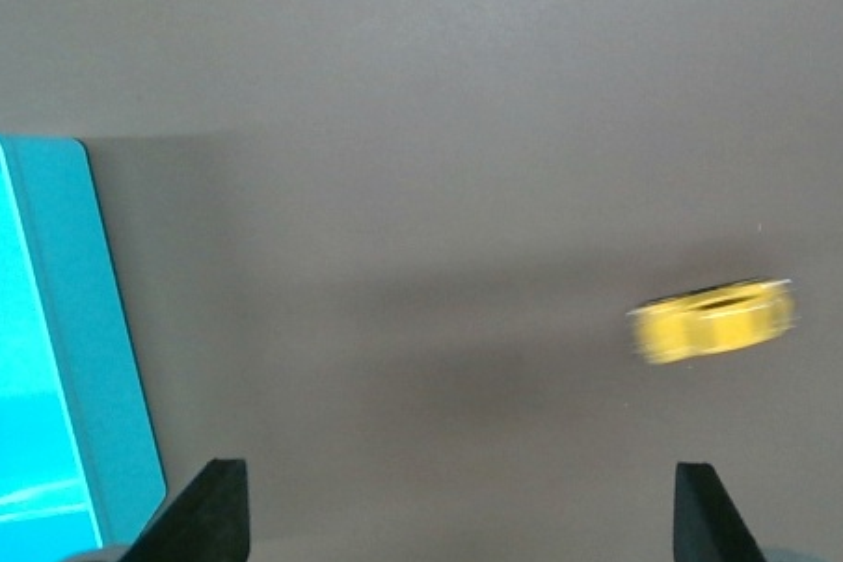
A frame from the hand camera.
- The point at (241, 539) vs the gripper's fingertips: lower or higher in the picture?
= lower
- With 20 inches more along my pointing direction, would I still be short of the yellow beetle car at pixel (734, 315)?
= nope
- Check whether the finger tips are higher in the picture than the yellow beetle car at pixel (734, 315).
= nope
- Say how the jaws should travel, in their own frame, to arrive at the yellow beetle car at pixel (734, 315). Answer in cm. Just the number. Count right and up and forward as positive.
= +17.1, -5.1, +35.1
